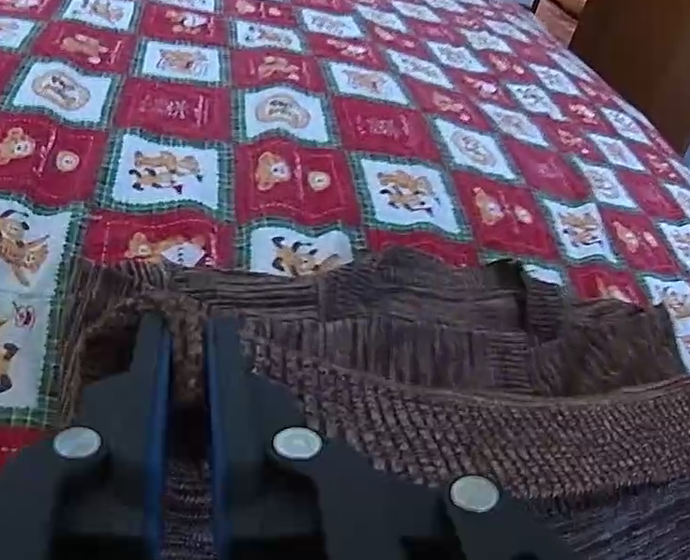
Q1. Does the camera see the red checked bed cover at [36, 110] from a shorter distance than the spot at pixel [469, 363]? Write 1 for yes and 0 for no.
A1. 0

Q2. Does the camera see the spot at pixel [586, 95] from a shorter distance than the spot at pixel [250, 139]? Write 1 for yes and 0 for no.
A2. 0

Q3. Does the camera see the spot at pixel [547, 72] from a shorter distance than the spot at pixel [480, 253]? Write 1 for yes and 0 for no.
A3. 0

